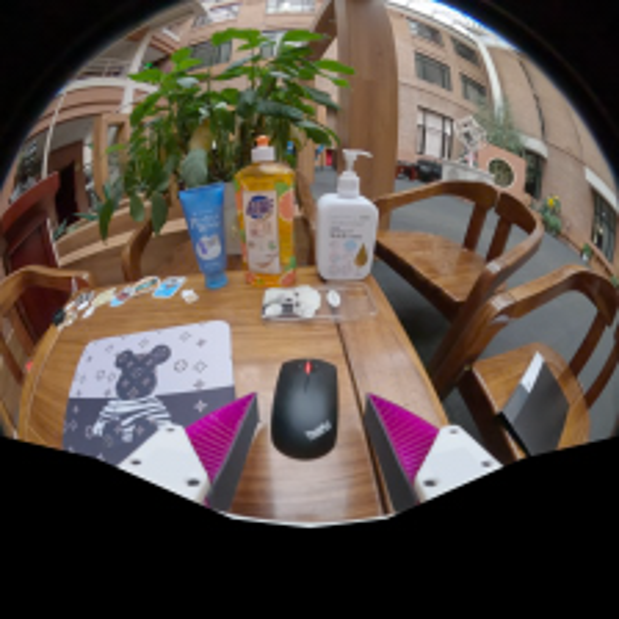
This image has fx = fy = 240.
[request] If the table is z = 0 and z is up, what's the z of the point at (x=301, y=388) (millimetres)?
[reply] It's 25 mm up.
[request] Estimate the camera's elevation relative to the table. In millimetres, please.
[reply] It's 204 mm up.
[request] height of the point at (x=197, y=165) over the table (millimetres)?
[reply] Its height is 187 mm.
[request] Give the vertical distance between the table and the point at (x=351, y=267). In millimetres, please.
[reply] Its height is 28 mm.
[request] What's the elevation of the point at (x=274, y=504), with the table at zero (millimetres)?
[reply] It's 0 mm up.
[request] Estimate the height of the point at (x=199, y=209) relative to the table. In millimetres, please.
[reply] It's 130 mm up.
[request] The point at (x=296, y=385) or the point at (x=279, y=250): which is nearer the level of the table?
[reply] It's the point at (x=296, y=385).
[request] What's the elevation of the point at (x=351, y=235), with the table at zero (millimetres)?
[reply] It's 79 mm up.
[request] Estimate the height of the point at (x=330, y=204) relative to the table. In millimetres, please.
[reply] Its height is 124 mm.
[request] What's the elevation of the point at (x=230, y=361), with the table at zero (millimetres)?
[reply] It's 0 mm up.
